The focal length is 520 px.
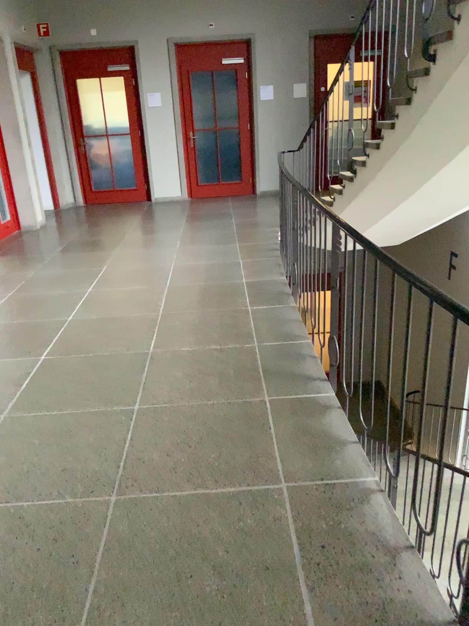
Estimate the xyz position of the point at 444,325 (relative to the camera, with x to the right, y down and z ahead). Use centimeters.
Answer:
(62, 6, 151)

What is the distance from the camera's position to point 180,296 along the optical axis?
4.31m

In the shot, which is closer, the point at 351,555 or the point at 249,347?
the point at 351,555

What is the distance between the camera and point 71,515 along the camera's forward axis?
6.54 feet

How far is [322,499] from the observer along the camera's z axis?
6.62ft

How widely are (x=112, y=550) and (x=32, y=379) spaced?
1.51 metres

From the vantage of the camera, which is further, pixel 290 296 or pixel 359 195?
pixel 359 195

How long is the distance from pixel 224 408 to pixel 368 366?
824 millimetres

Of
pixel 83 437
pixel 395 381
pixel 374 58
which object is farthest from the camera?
pixel 374 58

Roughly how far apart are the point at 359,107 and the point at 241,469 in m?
3.24

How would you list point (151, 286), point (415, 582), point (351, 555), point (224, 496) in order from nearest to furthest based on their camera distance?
point (415, 582)
point (351, 555)
point (224, 496)
point (151, 286)

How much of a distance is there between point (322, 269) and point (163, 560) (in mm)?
1783

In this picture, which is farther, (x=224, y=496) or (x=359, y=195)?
(x=359, y=195)

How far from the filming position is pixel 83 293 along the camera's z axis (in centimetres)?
447

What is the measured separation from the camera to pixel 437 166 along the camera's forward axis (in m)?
3.81

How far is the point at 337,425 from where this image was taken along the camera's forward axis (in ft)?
8.17

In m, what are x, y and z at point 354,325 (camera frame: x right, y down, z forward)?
(0.55, 0.09, 2.37)

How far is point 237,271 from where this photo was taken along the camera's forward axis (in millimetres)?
4859

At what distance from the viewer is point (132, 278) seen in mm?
4793

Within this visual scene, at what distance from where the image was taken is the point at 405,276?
1.72 metres

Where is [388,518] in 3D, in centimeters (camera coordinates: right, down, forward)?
(57, 78, 191)

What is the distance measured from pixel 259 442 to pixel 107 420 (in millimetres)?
784

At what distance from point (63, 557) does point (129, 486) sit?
15.5 inches
